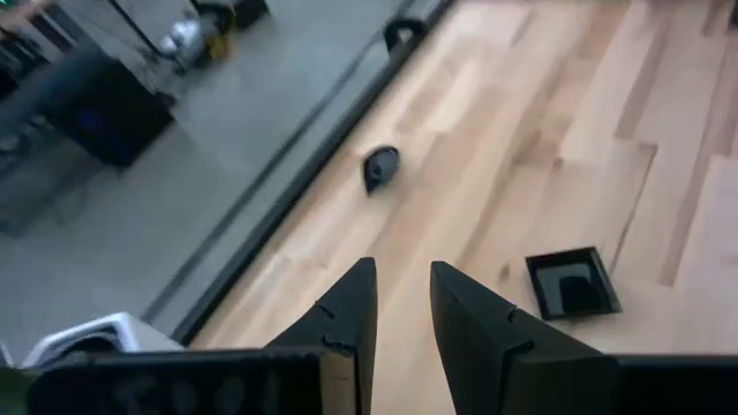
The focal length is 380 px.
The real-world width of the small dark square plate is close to 6.2 cm.
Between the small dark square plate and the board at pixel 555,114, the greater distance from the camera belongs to the board.
